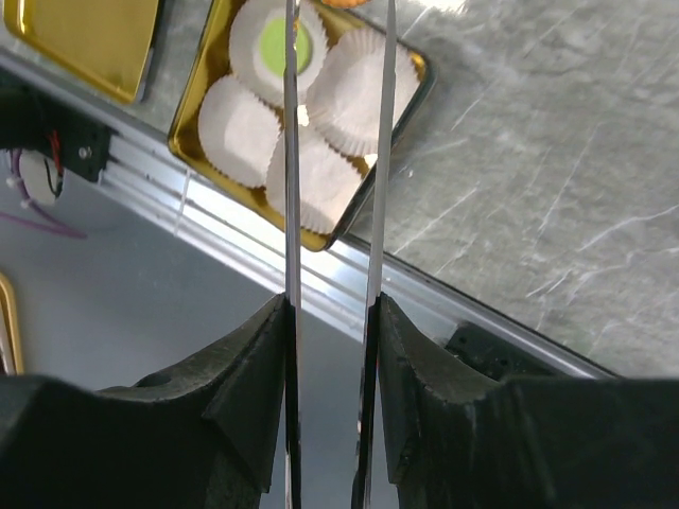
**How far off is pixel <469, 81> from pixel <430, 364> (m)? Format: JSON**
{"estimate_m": 0.287}

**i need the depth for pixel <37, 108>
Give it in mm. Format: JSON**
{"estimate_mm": 443}

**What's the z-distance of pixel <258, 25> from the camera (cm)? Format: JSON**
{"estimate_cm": 33.8}

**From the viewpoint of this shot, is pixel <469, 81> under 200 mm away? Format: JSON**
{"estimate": false}

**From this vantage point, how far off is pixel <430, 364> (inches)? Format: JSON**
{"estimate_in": 3.3}

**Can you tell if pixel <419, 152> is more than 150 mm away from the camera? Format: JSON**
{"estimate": true}

